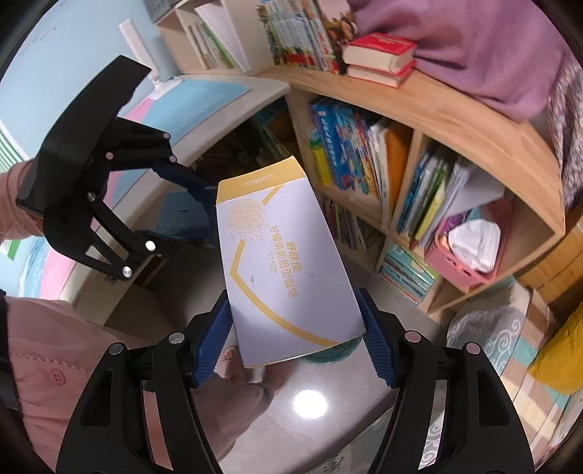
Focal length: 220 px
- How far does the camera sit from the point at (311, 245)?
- 11.3 centimeters
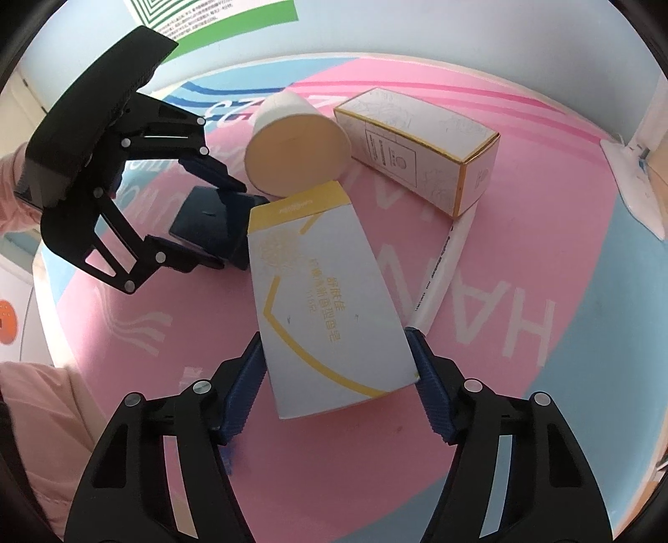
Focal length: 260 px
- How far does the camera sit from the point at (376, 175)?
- 18.8 centimeters
